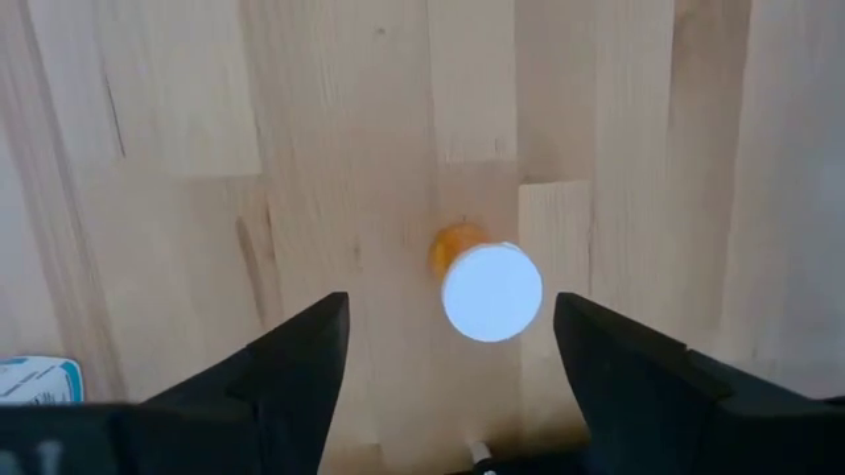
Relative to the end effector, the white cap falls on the right.
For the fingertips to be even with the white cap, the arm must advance 6.8cm.
